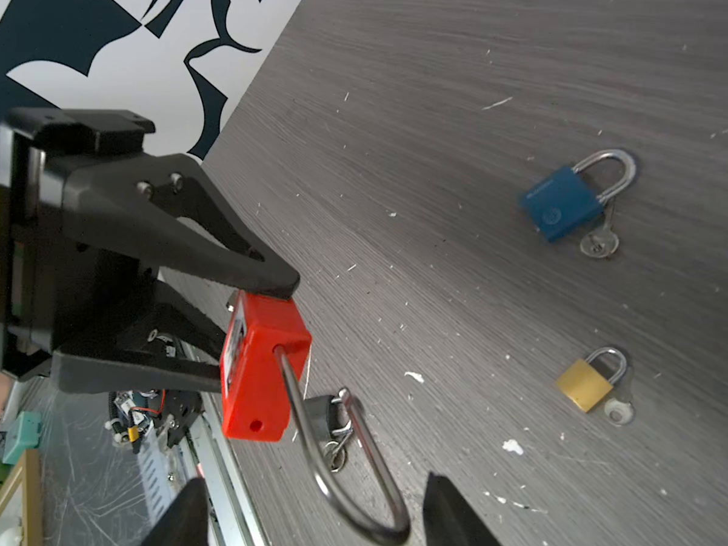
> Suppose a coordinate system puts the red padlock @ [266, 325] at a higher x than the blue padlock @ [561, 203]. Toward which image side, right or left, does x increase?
Left
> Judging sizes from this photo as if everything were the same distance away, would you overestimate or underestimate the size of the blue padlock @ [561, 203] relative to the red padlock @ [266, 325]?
Underestimate
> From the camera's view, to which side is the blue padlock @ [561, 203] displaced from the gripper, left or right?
Right
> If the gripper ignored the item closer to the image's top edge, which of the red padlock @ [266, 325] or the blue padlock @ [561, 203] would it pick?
The red padlock
